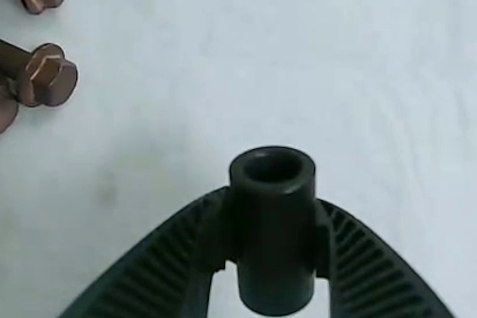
Can you estimate how long the black sleeve @ column 274, row 228 is? Give it in centimeters. Answer in a sentence. Based on the photo, the length of the black sleeve @ column 274, row 228 is estimated at 4.2 centimeters.
For my lab report, what is the width of the black sleeve @ column 274, row 228? Give it in centimeters. Answer in a sentence. Side to side, the width of the black sleeve @ column 274, row 228 is about 2.1 centimeters.
What's the depth of the black sleeve @ column 274, row 228 in this frame? Give it in centimeters. Answer in a sentence. The distance from the camera to the black sleeve @ column 274, row 228 is 11.8 centimeters.
